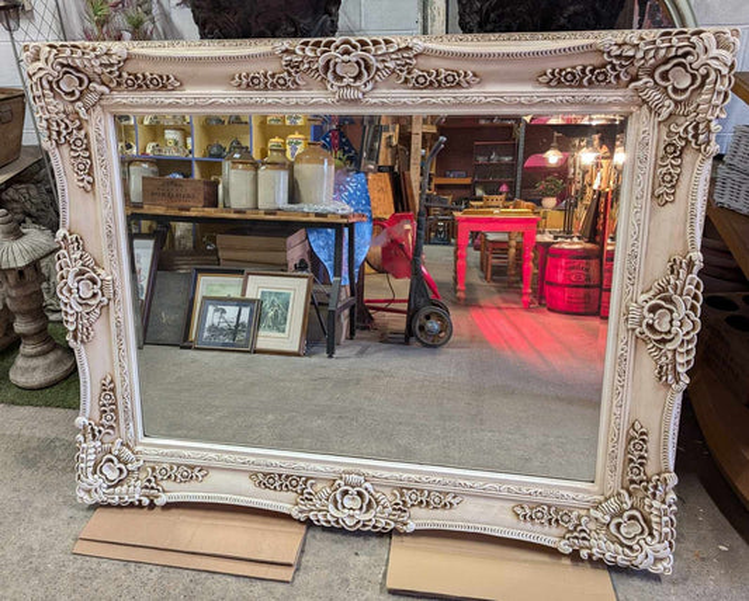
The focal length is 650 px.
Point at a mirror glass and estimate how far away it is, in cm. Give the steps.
Location: (411, 270)
Endpoints: (132, 261), (604, 304)
Size in pixels = sqrt((604 - 132)**2 + (304 - 261)**2) = 474 px
True size ~ 92.0 cm
Distance from the camera = focal length * true size / size in pixels = 650 * 92.0 / 474 = 126.2 cm
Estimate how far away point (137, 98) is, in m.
1.146
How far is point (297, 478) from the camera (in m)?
1.222
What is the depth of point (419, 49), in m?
1.064
